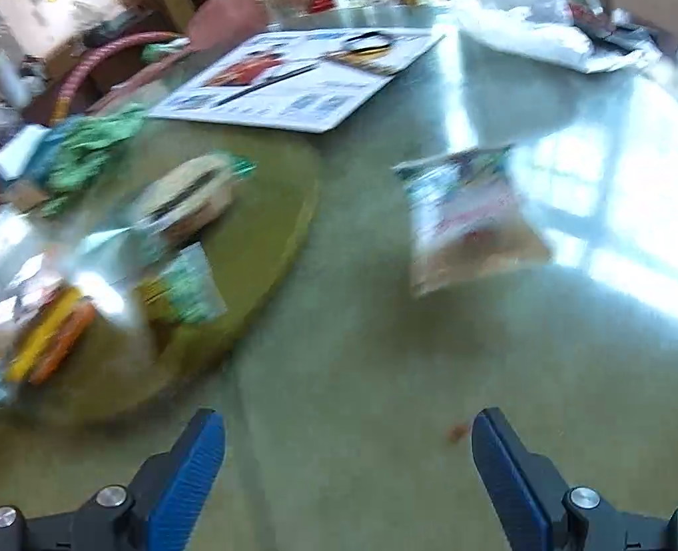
**Question:** What is the depth separation between the spot at column 253, row 482 and the spot at column 68, row 413, the farther of the two?
**Answer:** 1.5 inches.

**Question:** What is the depth separation between the spot at column 451, row 207 and the spot at column 108, row 312, the farther of the two?
**Answer:** 2.5 inches.

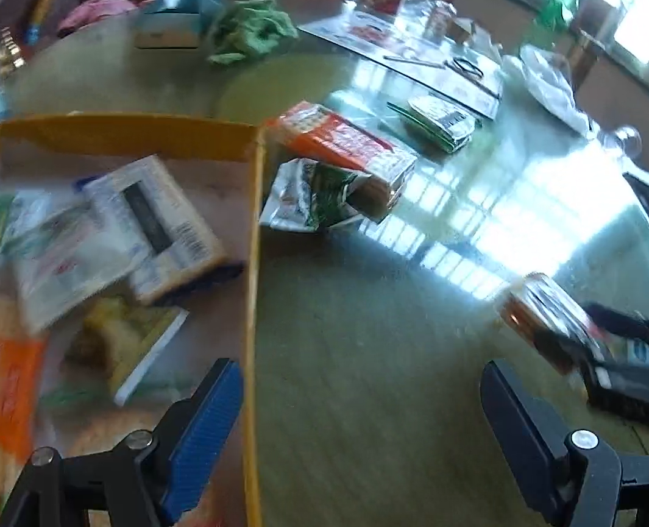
**Question:** What is the depth separation between the spot at column 551, row 437 and the spot at column 474, row 133, the farther of the two?
**Answer:** 13.5 inches.

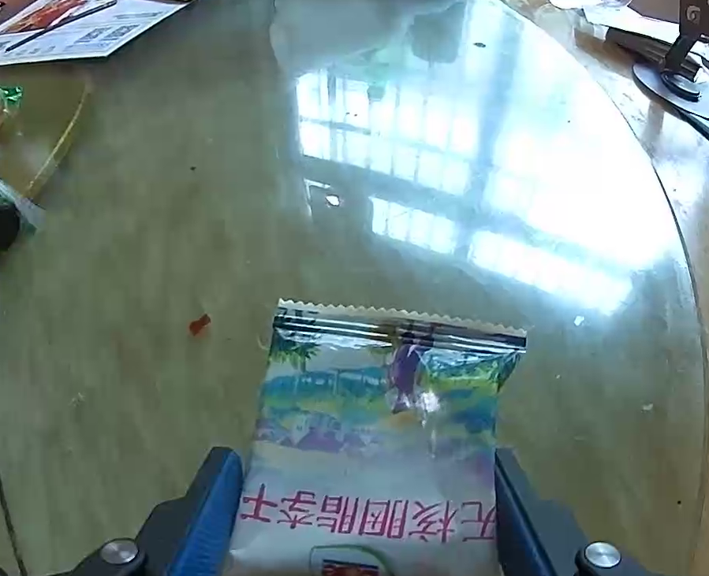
**Question:** What is the depth separation between the spot at column 264, row 319 and the spot at column 607, row 56, the farther of the two?
**Answer:** 5.9 inches.

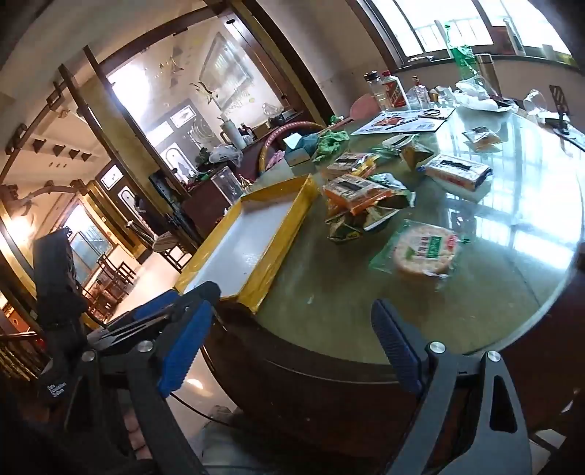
**Question:** What is the depth separation between the spot at column 416, row 254 and the spot at column 245, row 94, the farther of the two?
**Answer:** 54.2 inches.

